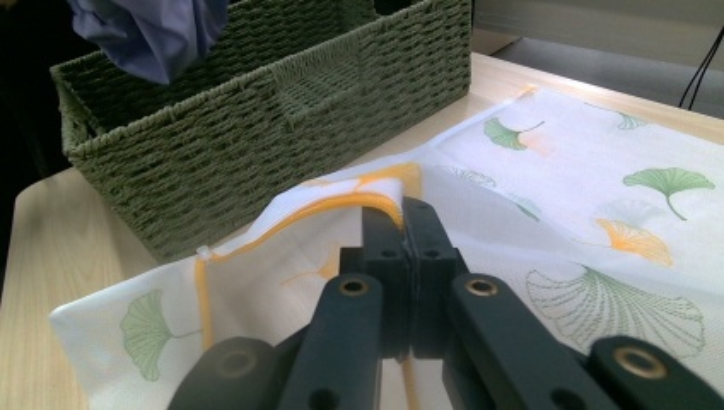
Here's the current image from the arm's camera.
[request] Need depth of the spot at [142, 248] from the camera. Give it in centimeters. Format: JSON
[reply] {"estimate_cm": 33.9}
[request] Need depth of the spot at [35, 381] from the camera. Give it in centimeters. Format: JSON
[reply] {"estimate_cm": 25.8}
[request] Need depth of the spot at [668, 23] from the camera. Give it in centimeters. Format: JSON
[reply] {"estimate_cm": 115.3}
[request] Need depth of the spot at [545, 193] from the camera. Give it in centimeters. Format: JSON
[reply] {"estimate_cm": 30.1}
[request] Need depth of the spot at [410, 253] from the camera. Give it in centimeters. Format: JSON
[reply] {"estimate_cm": 8.3}
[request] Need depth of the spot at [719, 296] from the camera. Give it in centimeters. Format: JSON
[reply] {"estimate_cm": 21.4}
